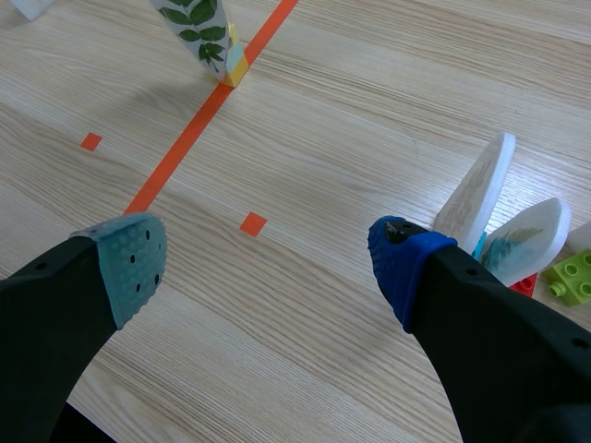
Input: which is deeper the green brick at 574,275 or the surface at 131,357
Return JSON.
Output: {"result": "surface at 131,357"}
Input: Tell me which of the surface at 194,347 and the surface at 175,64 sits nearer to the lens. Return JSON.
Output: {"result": "surface at 194,347"}
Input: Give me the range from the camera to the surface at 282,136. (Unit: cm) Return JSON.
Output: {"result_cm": 37.4}
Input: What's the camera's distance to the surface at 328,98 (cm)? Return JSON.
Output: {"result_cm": 38.4}
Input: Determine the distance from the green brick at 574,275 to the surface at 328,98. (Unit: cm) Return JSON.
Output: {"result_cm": 27.3}
